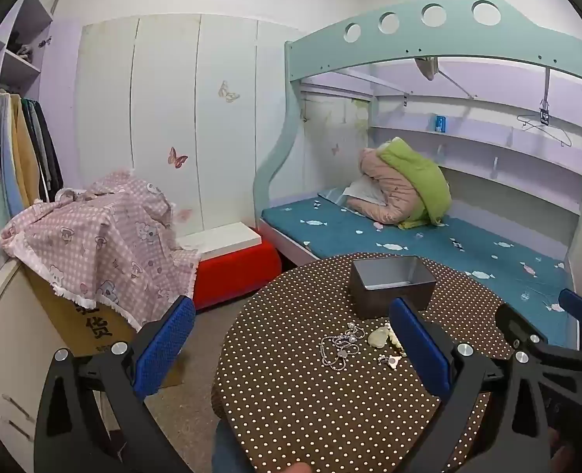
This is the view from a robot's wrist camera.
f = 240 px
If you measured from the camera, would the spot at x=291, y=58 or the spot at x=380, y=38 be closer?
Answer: the spot at x=380, y=38
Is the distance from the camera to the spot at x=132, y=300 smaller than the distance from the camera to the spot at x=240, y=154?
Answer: yes
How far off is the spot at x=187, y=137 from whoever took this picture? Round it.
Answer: approximately 1.2 m
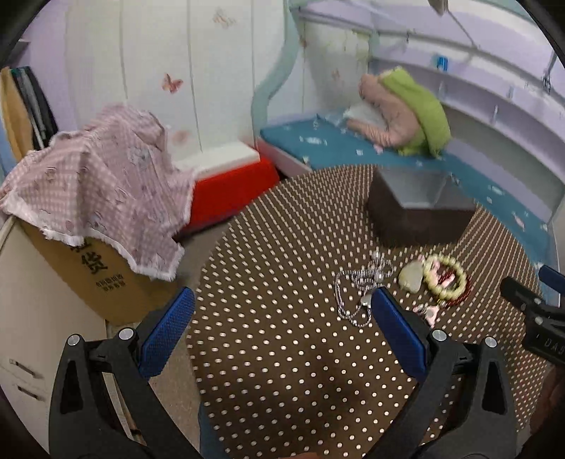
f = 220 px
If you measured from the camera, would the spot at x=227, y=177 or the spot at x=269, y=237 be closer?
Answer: the spot at x=269, y=237
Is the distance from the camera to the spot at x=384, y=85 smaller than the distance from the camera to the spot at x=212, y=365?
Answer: no
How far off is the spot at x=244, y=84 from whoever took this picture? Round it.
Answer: approximately 1.2 m
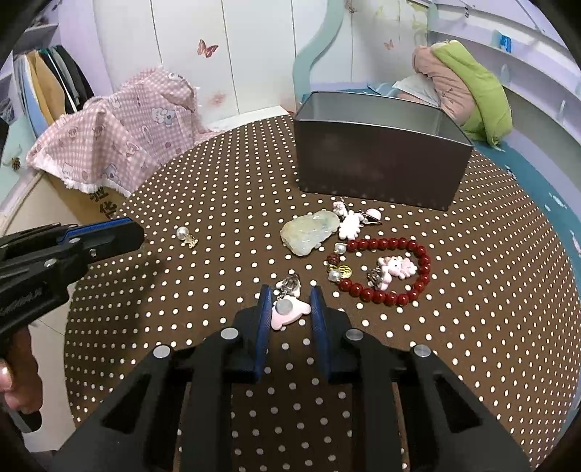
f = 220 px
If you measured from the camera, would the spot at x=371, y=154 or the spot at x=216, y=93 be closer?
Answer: the spot at x=371, y=154
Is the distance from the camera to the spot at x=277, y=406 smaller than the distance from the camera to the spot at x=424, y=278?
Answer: yes
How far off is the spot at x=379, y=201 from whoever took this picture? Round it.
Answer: approximately 0.2 m
